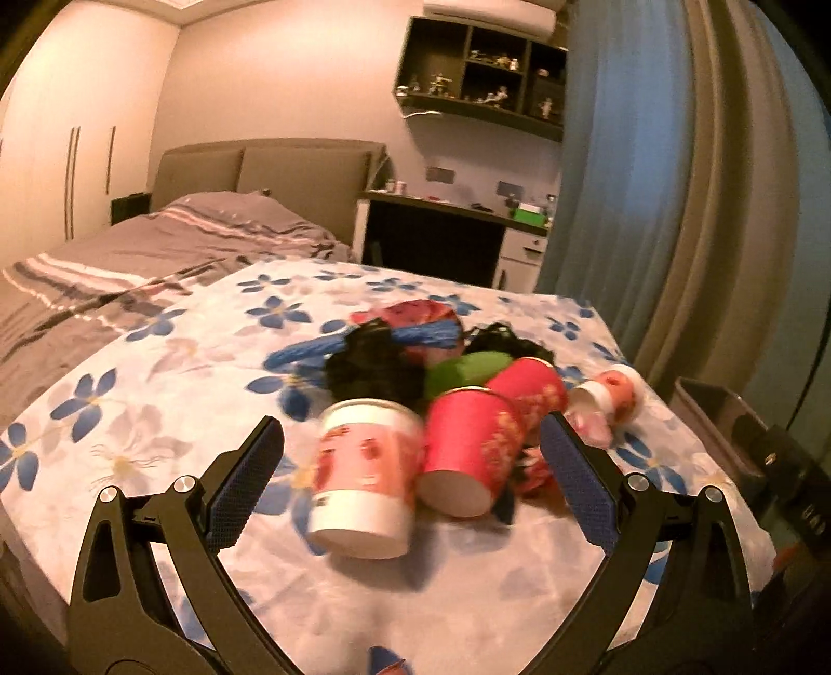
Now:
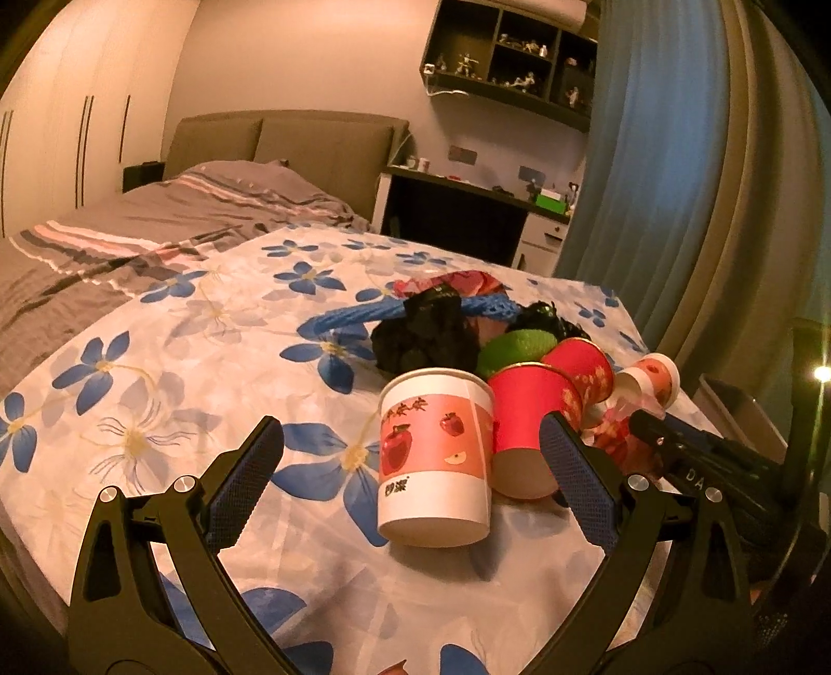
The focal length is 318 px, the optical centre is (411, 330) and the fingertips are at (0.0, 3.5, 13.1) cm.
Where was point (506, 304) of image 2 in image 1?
[446, 332]
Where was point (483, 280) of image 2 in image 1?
[431, 308]
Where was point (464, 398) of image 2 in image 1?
[384, 425]
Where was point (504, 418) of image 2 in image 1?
[436, 441]
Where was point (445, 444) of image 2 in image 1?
[361, 467]
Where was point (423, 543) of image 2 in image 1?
[353, 554]
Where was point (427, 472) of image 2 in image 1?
[344, 490]
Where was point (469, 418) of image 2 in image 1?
[387, 444]
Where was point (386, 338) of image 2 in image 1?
[332, 370]
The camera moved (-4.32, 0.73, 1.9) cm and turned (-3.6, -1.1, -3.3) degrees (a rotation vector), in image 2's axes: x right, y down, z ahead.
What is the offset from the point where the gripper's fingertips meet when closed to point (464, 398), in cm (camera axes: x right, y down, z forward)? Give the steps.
Match in image 1: (384, 425)
Lens distortion: small
With the camera's turn undone = (384, 425) rotated by (3.6, 1.1, 3.3) degrees = (386, 402)
Parallax in x = 386 − 464 = -78 px
Pixels from centre = 386 − 411 = -25 px
Depth = (focal length × move right − pixels from centre × move ahead) / parallax = (318 × (-4.32) − (-25) × 1.9) / (-78) = (-1373.76 − (-47.5)) / (-78) = -1326.26 / (-78) = 17.0 cm
Right of the camera = (x − centre x) × depth / focal length = (464 − 411) × 17.0 / 318 = 2.8 cm
Down from the camera = (y − centre y) × depth / focal length = (398 − 330) × 17.0 / 318 = 3.6 cm
Offset = (right, down, depth) − fingertips = (2.8, 3.6, 17.0) − (0.0, 3.5, 13.1) = (2.8, 0.1, 3.9) cm
Would closing now pinch that exact spot? no
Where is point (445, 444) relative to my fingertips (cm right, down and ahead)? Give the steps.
Match in image 1: (361, 467)
Lens distortion: small
With the camera's turn undone = (361, 467) rotated by (3.6, 1.1, 3.3) degrees = (361, 441)
Parallax in x = 361 − 445 = -84 px
Pixels from centre = 361 − 411 = -50 px
Depth = (focal length × move right − pixels from centre × move ahead) / parallax = (318 × (-4.32) − (-50) × 1.9) / (-84) = (-1373.76 − (-95)) / (-84) = -1278.76 / (-84) = 15.2 cm
Right of the camera ≈ 1.7 cm
Down from the camera ≈ 5.8 cm
Offset = (right, down, depth) − fingertips = (1.7, 5.8, 15.2) − (0.0, 3.5, 13.1) = (1.7, 2.3, 2.1) cm
Would closing now pinch that exact spot? no
